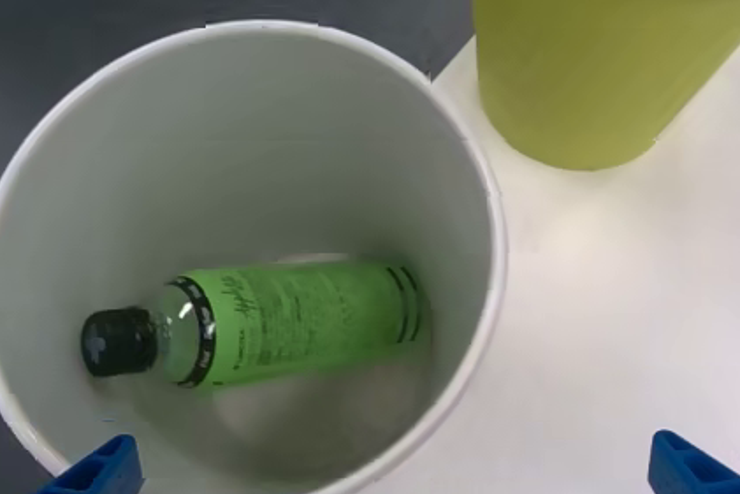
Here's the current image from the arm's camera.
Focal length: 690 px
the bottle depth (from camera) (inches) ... 14.3
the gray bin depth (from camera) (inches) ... 11.6
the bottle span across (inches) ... 2.5
